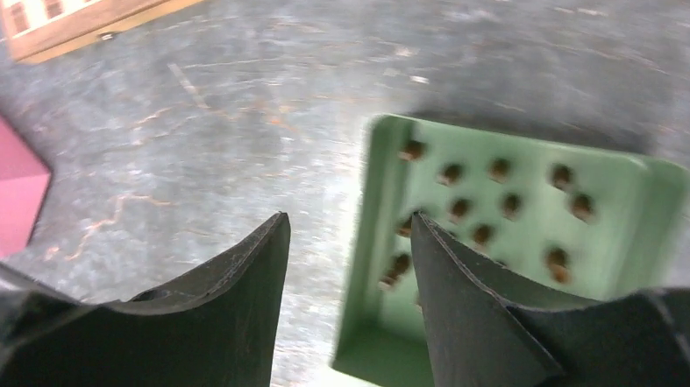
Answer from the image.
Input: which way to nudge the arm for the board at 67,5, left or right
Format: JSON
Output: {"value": "left"}
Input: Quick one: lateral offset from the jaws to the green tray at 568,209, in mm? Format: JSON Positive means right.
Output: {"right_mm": 155}
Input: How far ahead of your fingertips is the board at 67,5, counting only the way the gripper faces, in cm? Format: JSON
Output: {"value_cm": 30.6}
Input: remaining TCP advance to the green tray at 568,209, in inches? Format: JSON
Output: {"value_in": 2.7}
